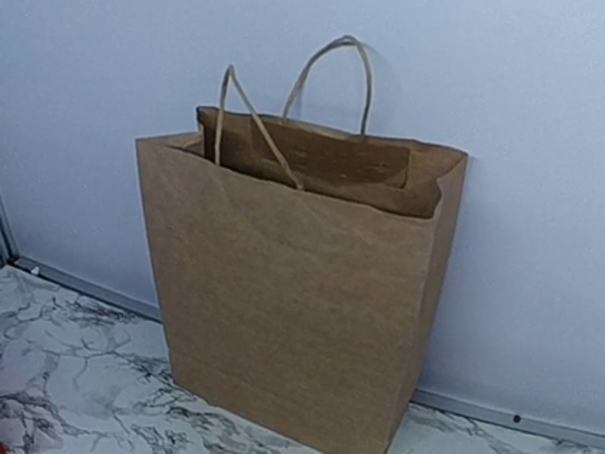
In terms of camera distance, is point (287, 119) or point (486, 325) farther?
point (486, 325)

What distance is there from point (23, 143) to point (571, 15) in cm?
69.4

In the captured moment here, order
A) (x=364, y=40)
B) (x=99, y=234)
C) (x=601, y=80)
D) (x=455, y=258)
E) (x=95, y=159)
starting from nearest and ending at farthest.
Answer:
(x=601, y=80) → (x=364, y=40) → (x=455, y=258) → (x=95, y=159) → (x=99, y=234)

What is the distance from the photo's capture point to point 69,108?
57.2 centimetres

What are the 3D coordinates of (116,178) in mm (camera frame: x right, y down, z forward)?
(-234, -63, 595)

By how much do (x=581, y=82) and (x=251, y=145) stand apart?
0.298 m

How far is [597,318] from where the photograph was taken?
1.447ft

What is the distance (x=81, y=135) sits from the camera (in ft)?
1.917

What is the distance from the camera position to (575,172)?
38.5cm

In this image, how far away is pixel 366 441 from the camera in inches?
17.32

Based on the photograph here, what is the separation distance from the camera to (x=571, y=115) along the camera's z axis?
14.35 inches

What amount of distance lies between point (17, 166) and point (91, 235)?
0.552ft

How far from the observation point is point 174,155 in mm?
377

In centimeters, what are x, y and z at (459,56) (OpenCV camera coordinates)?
(12.9, -14.2, 38.0)

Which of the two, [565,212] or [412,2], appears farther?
[565,212]

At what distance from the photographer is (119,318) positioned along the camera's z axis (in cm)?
65.0

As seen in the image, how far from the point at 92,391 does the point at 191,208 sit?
306 millimetres

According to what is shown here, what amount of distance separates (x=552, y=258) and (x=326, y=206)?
0.831 feet

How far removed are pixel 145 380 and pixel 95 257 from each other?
0.749 ft

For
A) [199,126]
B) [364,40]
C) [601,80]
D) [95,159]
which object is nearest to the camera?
[601,80]

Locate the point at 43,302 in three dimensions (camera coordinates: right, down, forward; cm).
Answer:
(-38.9, 10.9, 66.8)

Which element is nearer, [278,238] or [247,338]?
[278,238]

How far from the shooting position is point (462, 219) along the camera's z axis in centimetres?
45.1
